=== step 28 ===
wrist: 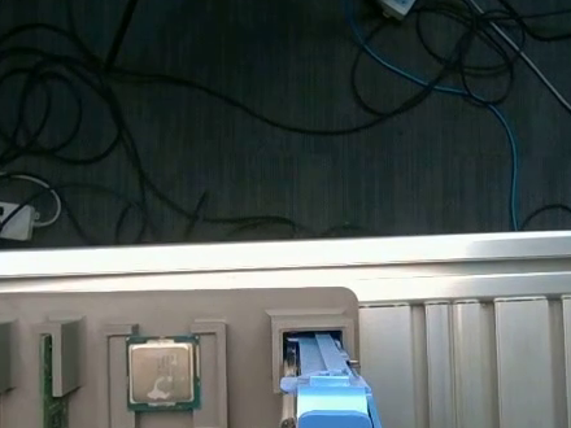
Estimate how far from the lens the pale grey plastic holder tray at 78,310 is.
269 millimeters

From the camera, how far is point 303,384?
138 millimeters

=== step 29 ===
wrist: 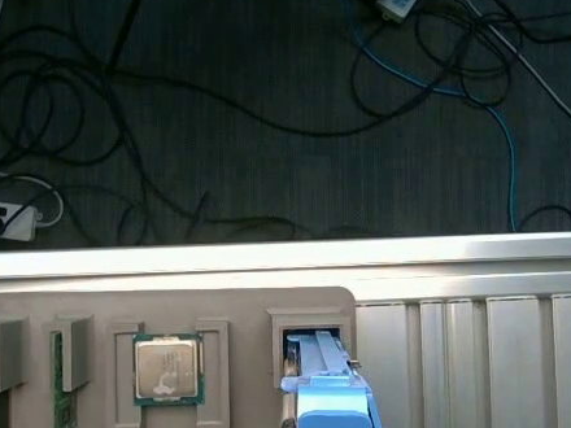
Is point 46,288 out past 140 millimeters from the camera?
yes

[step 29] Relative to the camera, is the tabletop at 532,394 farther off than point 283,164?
no

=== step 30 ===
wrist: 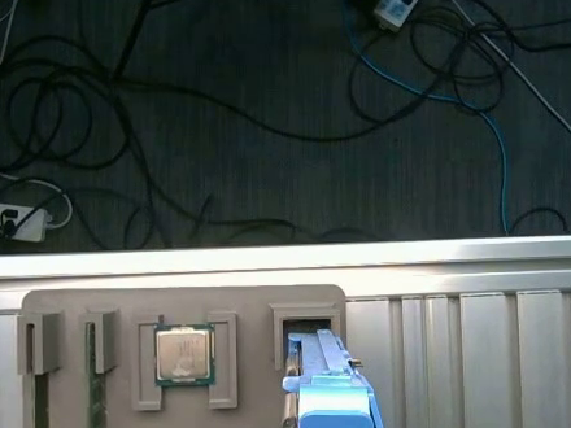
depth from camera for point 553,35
1183 millimeters

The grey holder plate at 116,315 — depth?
321 millimeters

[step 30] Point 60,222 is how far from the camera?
1144 millimeters

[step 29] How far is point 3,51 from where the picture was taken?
1139 millimeters

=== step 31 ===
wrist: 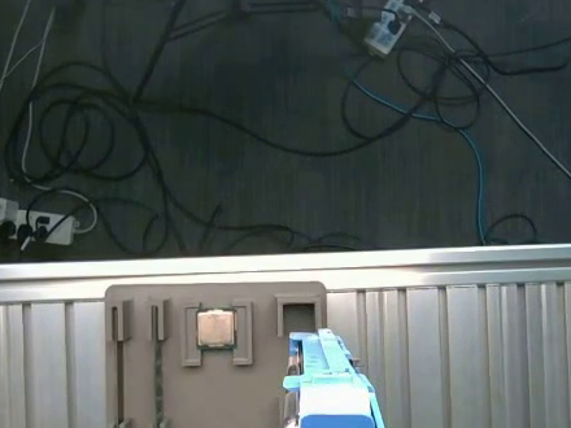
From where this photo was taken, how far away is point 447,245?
1265 millimeters

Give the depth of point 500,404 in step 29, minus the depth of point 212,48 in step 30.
-898 millimeters

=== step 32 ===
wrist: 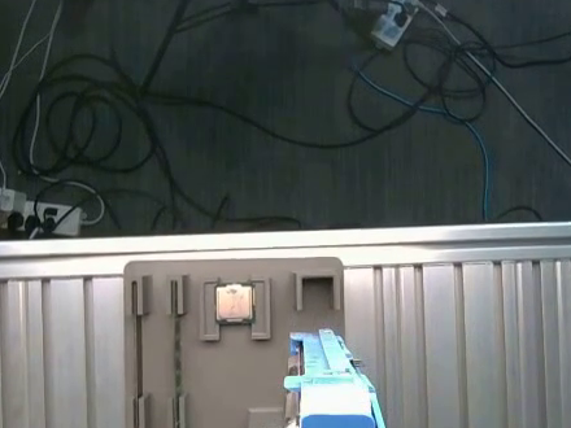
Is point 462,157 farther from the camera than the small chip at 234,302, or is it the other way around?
point 462,157

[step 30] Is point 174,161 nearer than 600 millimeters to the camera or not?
no

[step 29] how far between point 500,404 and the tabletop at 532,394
20 millimeters

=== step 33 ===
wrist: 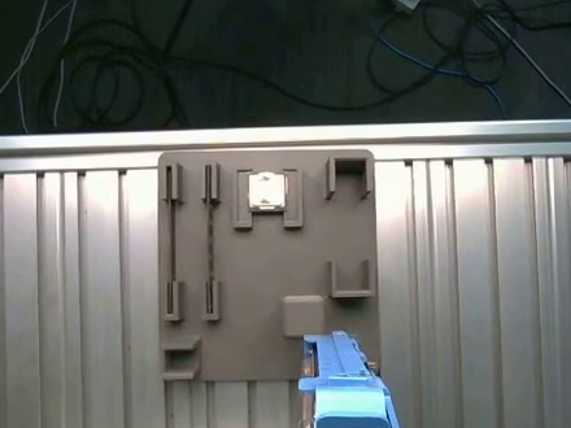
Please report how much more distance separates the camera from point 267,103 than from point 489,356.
845 millimeters

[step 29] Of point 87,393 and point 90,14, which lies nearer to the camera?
point 87,393

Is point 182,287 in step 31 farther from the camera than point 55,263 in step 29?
yes

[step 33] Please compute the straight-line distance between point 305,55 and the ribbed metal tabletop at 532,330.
1008 millimeters

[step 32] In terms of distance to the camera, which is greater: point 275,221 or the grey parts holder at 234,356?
point 275,221

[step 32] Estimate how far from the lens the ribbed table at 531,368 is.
475 millimeters

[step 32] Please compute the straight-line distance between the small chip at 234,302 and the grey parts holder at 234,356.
51 millimeters

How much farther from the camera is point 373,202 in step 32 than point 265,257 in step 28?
1002 millimeters

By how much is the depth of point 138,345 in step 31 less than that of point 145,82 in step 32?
850 millimeters

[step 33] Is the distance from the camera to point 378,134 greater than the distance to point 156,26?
no

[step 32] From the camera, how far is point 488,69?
1304 millimeters

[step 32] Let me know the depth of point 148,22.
1330 millimeters

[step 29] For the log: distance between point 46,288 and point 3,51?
1047 millimeters

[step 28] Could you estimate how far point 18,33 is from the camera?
1131 millimeters

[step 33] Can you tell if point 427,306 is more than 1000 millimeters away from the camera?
no

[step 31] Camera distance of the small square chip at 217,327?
459 millimeters

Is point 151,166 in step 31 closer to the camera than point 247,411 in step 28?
no

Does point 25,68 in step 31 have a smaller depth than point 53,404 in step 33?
no

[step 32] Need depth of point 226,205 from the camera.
1286 millimeters

